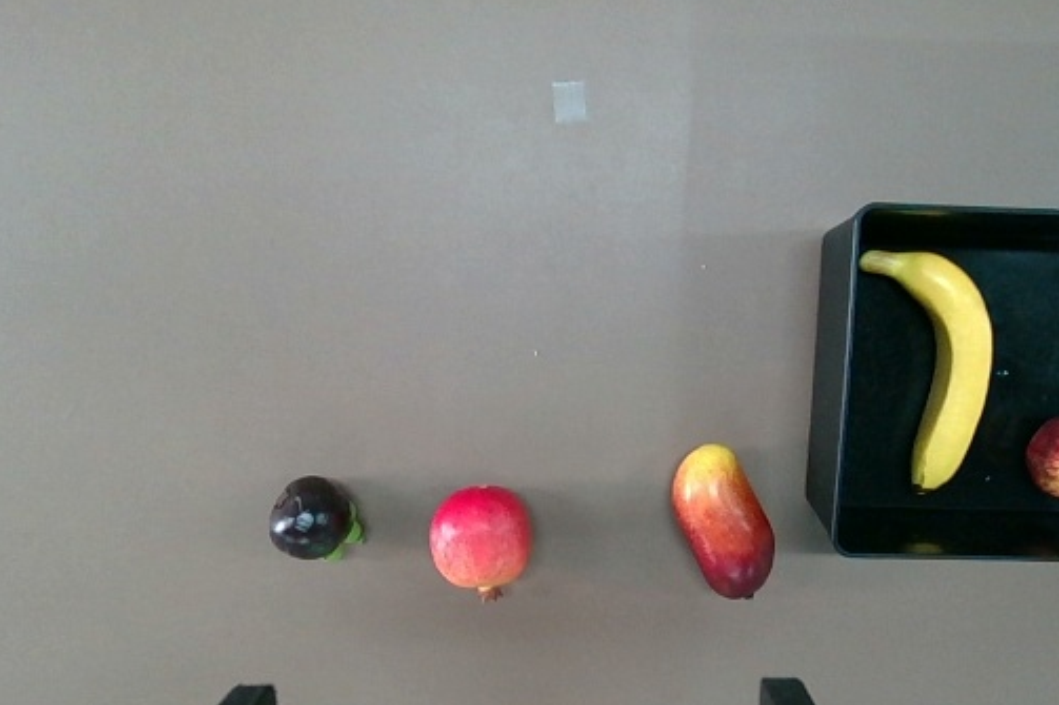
- If a hand at the photo's centre reaches for the banana located at (x=935, y=283), does it go right or left?
- Right.
- If a vertical line is drawn on the image halfway between the pomegranate located at (x=481, y=525) and the banana located at (x=935, y=283), is the pomegranate located at (x=481, y=525) to its left or right?
- Left.
- When handing tools across in bottom-to-top image order, which of the banana located at (x=935, y=283) or the pomegranate located at (x=481, y=525) passes over first?
- The pomegranate.
